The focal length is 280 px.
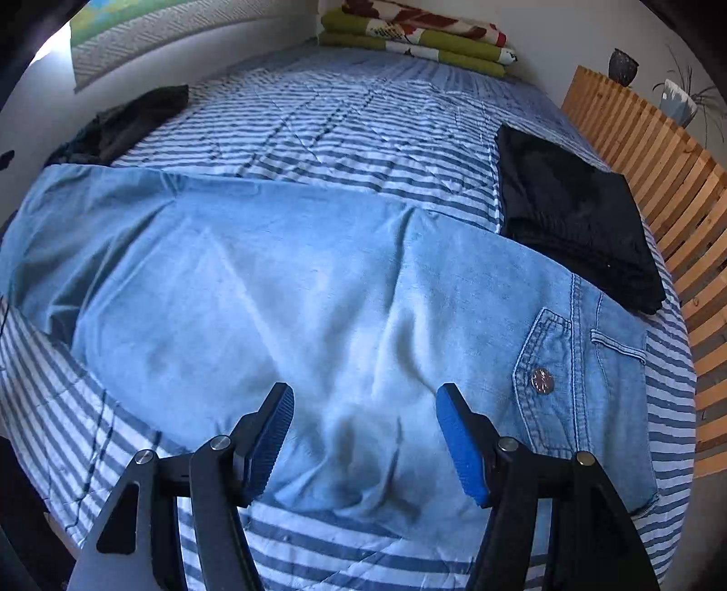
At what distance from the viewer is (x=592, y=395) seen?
0.145 meters

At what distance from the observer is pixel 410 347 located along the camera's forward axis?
16.1cm

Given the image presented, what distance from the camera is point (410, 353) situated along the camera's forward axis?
16.0 cm

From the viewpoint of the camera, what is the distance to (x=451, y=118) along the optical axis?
36.6 cm

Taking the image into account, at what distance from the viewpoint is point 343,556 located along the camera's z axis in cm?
11.9

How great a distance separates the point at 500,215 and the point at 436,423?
21.2cm

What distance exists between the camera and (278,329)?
167 millimetres

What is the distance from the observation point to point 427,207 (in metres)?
0.244

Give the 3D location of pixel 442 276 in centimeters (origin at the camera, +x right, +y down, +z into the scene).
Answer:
(5.0, -2.7, 17.7)

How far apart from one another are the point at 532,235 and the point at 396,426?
0.193m

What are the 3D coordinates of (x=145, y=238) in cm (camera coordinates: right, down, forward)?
(-20.4, -7.4, 19.8)

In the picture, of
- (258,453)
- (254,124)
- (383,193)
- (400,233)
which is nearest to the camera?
(258,453)

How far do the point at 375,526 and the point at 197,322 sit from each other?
0.168m

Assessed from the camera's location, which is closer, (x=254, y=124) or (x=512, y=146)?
(x=512, y=146)

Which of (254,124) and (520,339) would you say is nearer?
(520,339)

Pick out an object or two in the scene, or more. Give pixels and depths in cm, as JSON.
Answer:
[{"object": "jeans", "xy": [282, 309], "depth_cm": 17.3}]

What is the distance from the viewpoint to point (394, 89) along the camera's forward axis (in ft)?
1.391

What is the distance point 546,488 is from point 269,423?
8.4 cm
